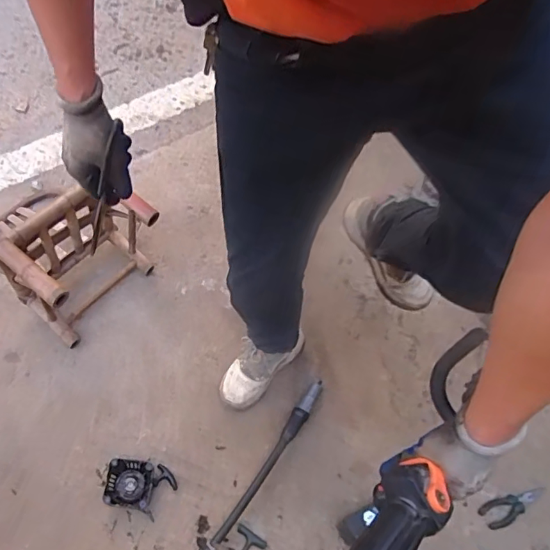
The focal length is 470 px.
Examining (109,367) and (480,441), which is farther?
(109,367)

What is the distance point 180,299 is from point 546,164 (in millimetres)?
913

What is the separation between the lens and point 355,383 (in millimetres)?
1221

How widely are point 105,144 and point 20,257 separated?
1.895 feet

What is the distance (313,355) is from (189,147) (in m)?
0.872

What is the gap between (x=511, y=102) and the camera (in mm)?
586

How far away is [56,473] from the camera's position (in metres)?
0.977

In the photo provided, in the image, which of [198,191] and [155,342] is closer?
[155,342]

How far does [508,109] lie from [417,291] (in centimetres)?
56.1

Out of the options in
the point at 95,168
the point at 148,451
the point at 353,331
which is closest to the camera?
the point at 95,168

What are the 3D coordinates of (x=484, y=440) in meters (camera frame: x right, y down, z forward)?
(0.201, 0.168, 0.488)

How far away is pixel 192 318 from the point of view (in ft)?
4.146

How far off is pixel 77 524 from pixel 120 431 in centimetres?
23.2

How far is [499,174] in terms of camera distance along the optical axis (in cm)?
62.3

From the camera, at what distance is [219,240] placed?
1414 mm

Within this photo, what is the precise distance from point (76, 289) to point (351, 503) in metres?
0.918

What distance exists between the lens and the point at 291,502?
1013 millimetres

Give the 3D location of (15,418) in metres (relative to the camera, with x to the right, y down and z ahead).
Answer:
(-0.657, 0.362, 1.044)

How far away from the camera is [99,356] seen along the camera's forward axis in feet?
3.847

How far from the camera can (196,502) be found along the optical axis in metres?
0.985

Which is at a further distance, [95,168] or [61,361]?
[61,361]

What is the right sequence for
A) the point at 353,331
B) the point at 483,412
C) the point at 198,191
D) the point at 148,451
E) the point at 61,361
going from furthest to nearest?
the point at 198,191, the point at 353,331, the point at 61,361, the point at 148,451, the point at 483,412

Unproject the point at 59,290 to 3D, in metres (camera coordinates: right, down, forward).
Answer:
(-0.474, 0.034, 0.956)
